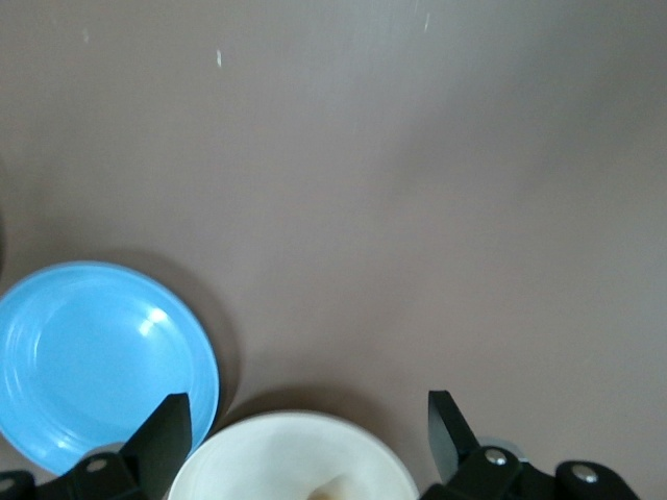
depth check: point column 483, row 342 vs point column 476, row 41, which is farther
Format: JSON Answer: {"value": "point column 483, row 342"}
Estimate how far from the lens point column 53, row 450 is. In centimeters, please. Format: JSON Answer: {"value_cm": 34.2}
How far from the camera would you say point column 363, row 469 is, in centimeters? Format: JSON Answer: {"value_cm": 35.6}
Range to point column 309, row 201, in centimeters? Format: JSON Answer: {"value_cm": 32.1}
